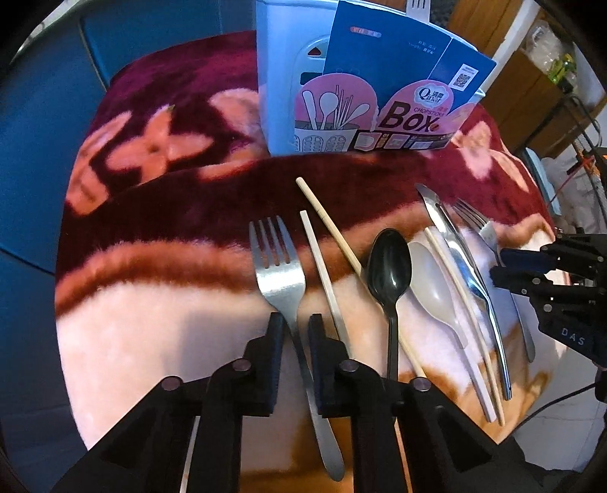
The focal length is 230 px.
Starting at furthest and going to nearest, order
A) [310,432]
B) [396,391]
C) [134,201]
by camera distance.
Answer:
[134,201] → [310,432] → [396,391]

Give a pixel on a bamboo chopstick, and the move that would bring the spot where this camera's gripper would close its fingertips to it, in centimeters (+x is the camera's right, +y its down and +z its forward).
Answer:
(334, 235), offset (2.1, -4.9, 0.3)

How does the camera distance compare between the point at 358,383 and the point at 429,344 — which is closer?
the point at 358,383

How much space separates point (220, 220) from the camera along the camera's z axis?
0.134 m

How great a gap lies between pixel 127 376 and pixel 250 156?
0.596 feet

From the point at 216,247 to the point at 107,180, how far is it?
14.2 cm

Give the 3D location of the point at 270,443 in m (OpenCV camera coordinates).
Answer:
(-0.016, 0.104, 0.101)

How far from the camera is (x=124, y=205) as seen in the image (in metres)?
0.133

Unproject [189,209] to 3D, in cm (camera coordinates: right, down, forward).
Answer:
(-6.9, -3.2, 13.5)

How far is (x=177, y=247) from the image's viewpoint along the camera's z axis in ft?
0.417

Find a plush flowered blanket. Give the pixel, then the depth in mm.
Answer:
[159,235], 128 mm

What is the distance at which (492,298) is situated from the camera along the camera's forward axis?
5.35 inches

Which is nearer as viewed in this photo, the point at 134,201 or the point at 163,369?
the point at 163,369

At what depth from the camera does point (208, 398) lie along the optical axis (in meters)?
0.061

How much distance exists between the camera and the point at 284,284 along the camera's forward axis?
119 millimetres

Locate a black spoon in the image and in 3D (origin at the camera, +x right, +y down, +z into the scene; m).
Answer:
(390, 265), at (0.049, 0.003, 0.118)

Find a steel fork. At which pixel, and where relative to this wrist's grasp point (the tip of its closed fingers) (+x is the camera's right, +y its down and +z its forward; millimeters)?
(279, 273), offset (-10, -28, -10)

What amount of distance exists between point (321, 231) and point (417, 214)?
0.075 m

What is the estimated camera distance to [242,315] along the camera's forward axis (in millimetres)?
121

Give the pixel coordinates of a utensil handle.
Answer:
[417, 7]

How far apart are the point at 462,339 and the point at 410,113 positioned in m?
0.156

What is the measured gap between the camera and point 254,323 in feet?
0.396

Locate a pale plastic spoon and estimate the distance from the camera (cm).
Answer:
[433, 288], 12.8 cm
